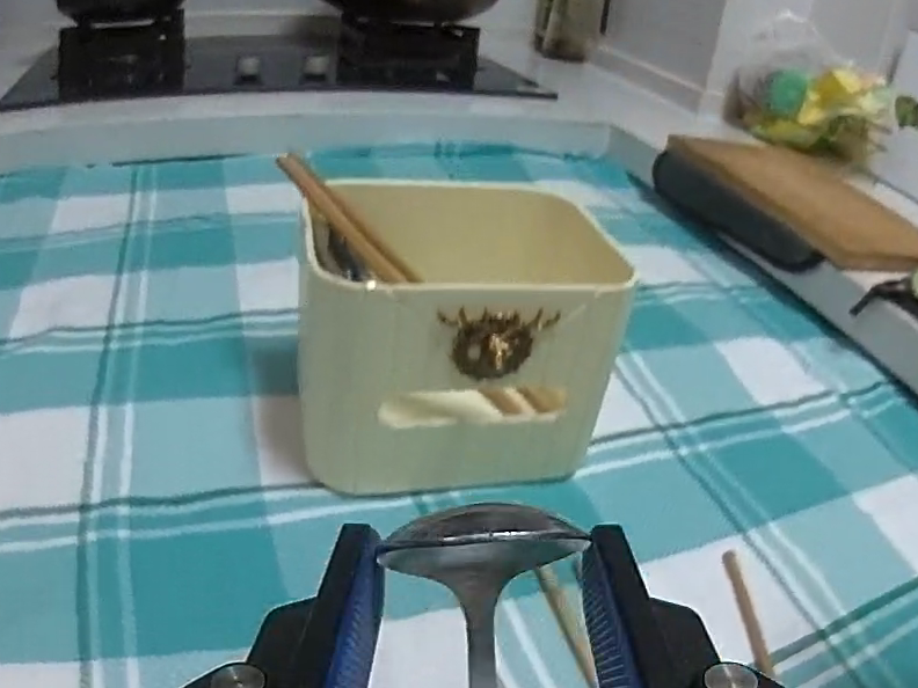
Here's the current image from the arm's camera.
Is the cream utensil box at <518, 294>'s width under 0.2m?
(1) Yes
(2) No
1
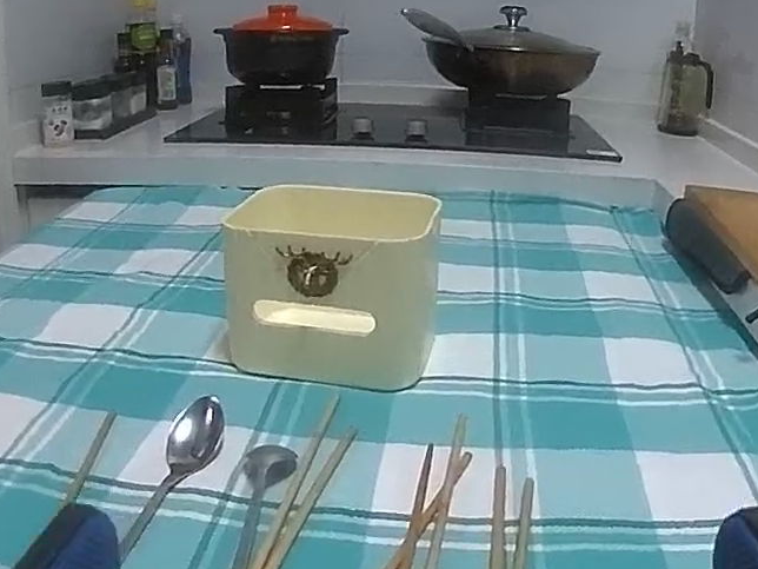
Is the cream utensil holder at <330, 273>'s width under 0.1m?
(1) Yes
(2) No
2
